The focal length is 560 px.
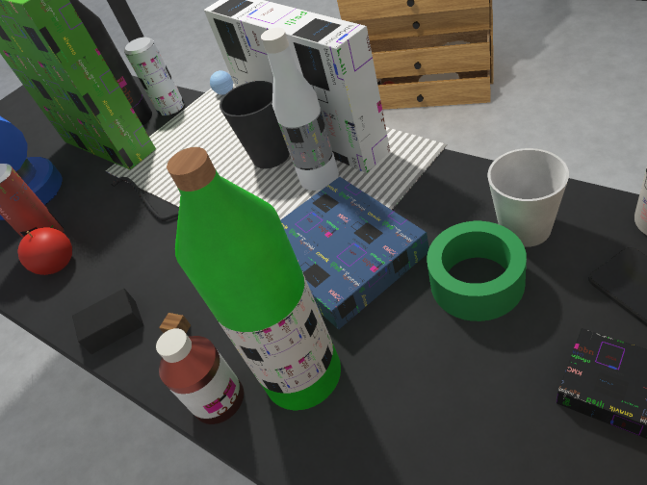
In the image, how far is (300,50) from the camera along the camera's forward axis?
72.9cm

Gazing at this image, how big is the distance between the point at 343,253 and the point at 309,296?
165 mm

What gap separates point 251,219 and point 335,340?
260 millimetres

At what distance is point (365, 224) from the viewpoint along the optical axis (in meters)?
0.697

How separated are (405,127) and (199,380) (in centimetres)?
181.7

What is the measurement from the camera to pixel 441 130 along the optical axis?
2.145m

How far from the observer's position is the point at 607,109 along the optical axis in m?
2.004

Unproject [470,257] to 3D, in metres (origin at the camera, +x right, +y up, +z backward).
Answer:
(0.180, -0.018, -0.673)

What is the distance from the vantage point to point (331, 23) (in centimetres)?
71.9

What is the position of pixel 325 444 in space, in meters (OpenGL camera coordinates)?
(0.003, -0.204, -0.564)

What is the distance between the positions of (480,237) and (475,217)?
0.078 m

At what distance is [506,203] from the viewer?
0.611m

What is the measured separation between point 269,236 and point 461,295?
249mm

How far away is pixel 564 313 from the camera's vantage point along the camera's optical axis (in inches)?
23.37

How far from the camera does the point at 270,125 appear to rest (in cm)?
82.0

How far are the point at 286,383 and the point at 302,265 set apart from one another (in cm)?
16.8

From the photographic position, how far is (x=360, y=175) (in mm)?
820

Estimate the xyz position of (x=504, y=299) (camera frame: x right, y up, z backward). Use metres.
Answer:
(0.196, -0.062, -0.590)
